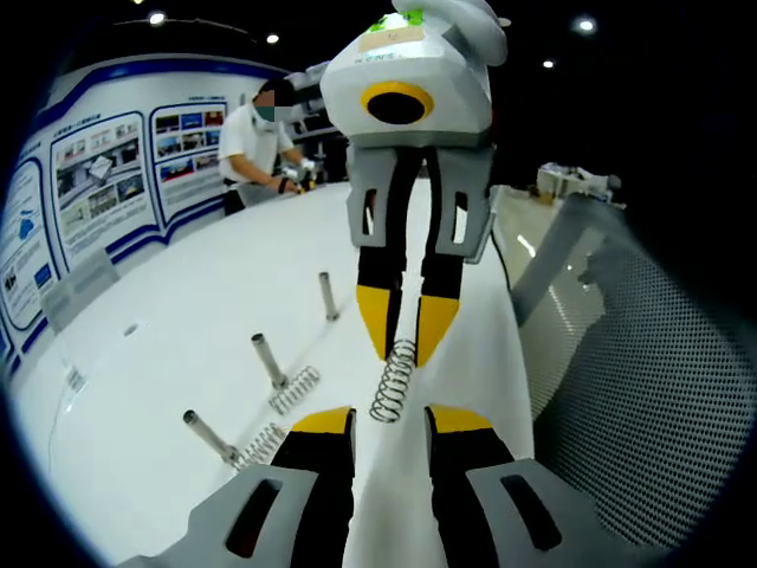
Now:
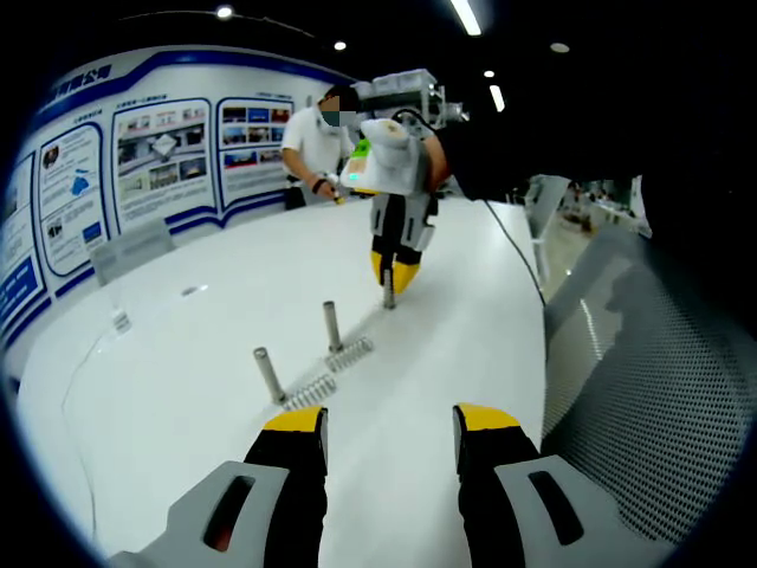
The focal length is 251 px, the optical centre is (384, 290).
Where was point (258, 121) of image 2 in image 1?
[192, 127]
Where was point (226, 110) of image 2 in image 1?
[159, 120]
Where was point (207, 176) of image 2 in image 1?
[145, 193]
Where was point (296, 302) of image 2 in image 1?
[233, 328]
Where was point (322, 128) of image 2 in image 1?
[258, 126]
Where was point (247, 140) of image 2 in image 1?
[182, 148]
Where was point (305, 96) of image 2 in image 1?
[239, 94]
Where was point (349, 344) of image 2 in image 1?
[293, 378]
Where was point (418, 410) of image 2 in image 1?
[383, 448]
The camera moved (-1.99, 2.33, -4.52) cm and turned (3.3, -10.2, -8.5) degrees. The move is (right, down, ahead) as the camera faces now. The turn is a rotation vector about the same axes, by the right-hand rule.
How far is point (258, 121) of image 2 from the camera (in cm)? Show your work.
In image 1: (192, 127)
Lens distortion: too large to triangulate
Estimated depth ≈ 184.8 cm
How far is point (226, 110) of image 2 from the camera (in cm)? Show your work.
In image 1: (159, 120)
Lens distortion: too large to triangulate
Estimated depth ≈ 149.3 cm
